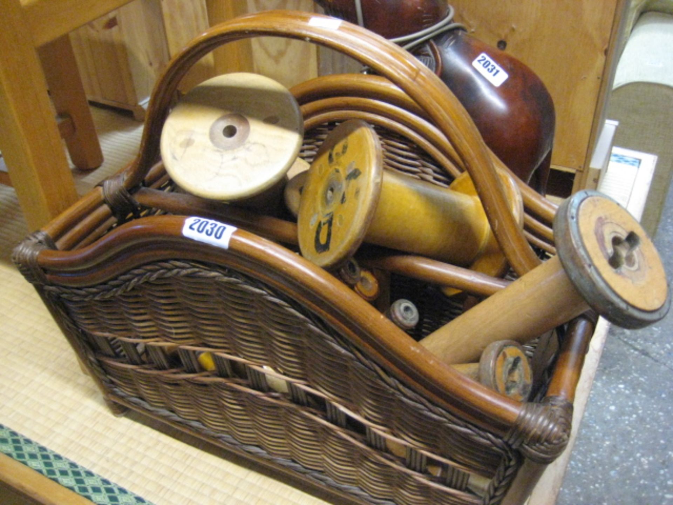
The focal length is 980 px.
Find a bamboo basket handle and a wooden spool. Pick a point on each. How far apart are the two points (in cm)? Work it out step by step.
Bamboo basket handle: pixel (376, 61), depth ≈ 72.6 cm
Wooden spool: pixel (568, 283), depth ≈ 71.2 cm
Difference in the image plane ≈ 21.6 cm
Depth difference = 72.6 − 71.2 = 1.4 cm
Straight-line distance = √(difference in the image plane² + depth difference²) = √(21.6² + 1.4²) = 21.6 cm
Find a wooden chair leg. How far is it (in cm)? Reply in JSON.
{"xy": [71, 101], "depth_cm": 131.1}
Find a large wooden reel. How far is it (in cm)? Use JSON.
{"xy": [392, 209], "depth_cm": 79.4}
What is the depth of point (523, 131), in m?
1.032
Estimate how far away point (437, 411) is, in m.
0.709
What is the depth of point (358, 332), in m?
0.705
